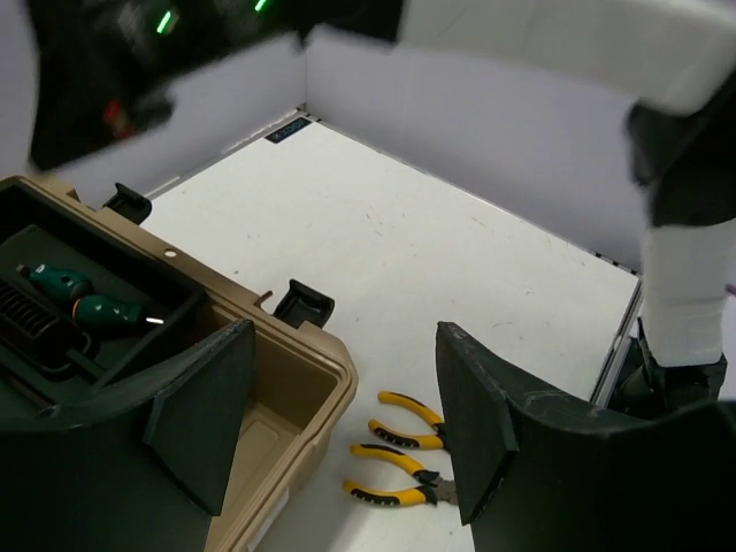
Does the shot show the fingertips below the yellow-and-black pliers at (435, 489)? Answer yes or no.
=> no
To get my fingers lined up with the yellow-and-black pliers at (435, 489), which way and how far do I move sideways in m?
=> right: 0.084 m
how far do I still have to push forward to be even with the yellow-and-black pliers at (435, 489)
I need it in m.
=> 0.046 m
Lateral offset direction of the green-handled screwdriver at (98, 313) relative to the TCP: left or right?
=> left
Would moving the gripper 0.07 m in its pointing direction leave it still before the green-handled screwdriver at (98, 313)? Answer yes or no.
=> yes
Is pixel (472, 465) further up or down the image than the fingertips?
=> down
